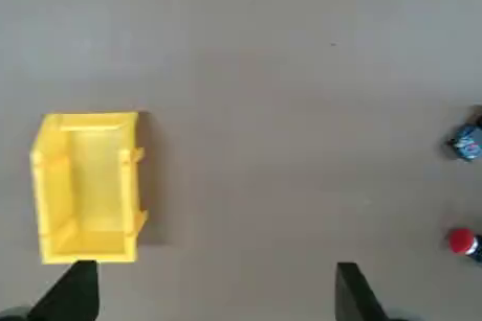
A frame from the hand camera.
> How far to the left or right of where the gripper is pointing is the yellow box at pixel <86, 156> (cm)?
20.6cm to the left.
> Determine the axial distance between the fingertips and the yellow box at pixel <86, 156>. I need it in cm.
About 38.7cm.
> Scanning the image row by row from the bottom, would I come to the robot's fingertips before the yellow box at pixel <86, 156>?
Yes.
